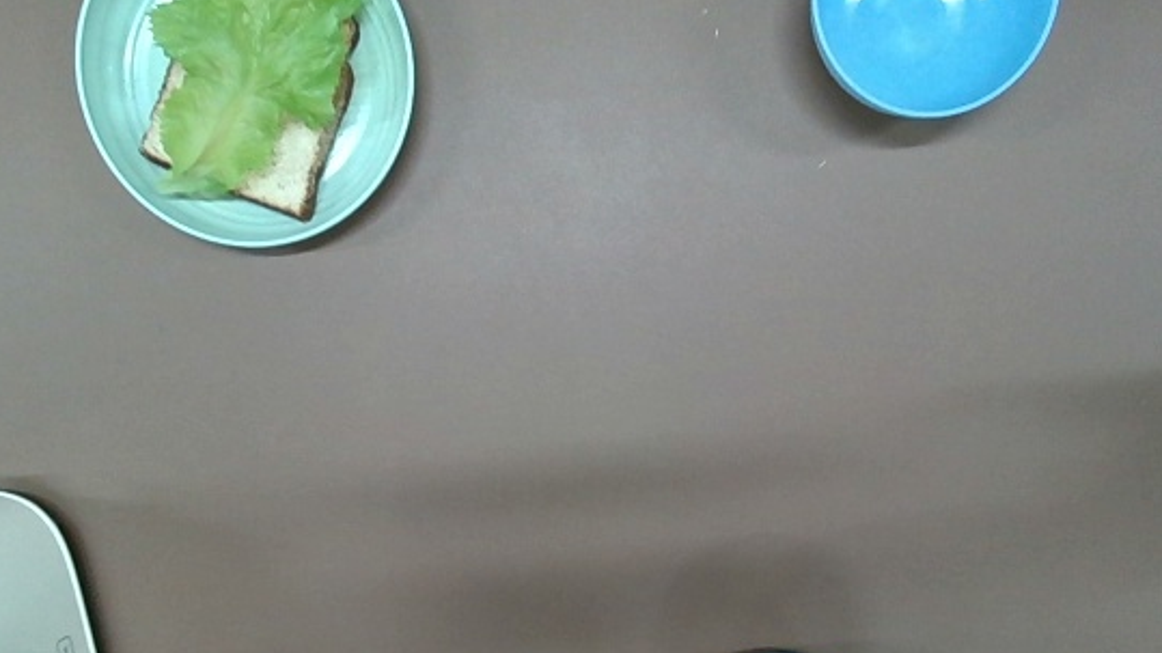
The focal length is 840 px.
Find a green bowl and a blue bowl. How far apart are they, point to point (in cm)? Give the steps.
Green bowl: at (119, 63), depth ≈ 49.4 cm
Blue bowl: at (934, 5), depth ≈ 48.6 cm
Offset in the image plane ≈ 48.4 cm
Depth offset = 49.4 − 48.6 = 0.8 cm
Distance = √(offset in the image plane² + depth offset²) = √(48.4² + 0.8²) = 48.4 cm
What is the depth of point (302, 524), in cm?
55.2
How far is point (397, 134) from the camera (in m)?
0.495
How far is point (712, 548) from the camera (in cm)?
55.1
